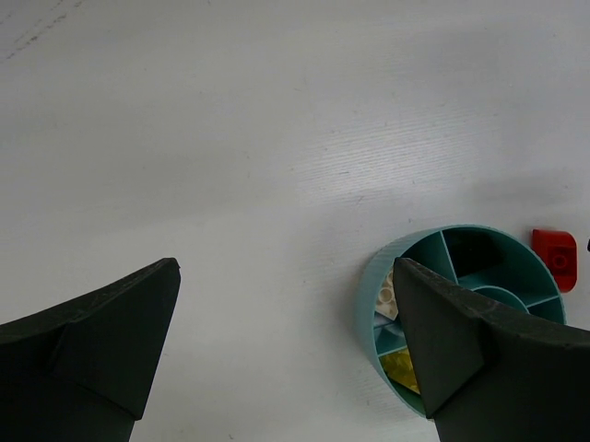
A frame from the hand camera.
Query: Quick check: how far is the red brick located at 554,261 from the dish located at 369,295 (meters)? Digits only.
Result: 0.207
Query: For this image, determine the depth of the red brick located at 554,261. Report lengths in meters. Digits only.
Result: 0.346
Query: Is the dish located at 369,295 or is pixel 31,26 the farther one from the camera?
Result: pixel 31,26
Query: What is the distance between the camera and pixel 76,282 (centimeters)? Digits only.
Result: 33.7
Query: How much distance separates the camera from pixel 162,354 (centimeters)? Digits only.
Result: 33.6
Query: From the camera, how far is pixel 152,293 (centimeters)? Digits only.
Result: 12.4
